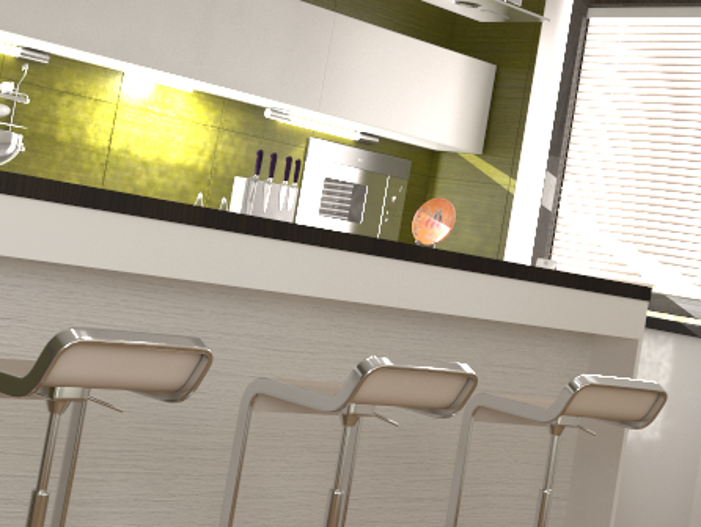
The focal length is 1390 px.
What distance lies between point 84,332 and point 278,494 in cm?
167

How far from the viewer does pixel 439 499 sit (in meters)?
4.75

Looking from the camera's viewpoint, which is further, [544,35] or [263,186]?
[544,35]

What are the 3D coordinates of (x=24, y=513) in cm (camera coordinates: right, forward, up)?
(-83, 368, -64)

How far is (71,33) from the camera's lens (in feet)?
16.5

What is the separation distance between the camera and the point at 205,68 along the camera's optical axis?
5.44 metres

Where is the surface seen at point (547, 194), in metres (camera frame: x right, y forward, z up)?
(0.92, 6.49, 0.32)

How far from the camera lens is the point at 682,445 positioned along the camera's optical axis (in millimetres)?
5651

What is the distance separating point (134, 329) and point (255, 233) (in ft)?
1.37

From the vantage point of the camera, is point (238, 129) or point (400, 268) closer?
point (400, 268)

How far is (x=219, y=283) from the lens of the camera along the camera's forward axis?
3.75m

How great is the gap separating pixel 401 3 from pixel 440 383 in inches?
136

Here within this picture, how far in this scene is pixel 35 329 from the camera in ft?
11.9

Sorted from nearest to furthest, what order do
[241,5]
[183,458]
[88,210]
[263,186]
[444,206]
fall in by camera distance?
[88,210] < [183,458] < [444,206] < [241,5] < [263,186]

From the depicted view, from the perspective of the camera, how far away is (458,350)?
473 centimetres

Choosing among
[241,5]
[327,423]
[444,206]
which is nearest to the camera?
[327,423]

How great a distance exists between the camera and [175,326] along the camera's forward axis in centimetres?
392

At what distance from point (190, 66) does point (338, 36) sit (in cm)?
78

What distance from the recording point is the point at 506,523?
501 centimetres

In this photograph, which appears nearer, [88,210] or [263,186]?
[88,210]

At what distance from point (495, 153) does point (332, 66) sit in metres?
1.06

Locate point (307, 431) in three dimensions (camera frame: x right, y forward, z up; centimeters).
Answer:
(-13, 431, -51)

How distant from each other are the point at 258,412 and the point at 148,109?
193 centimetres
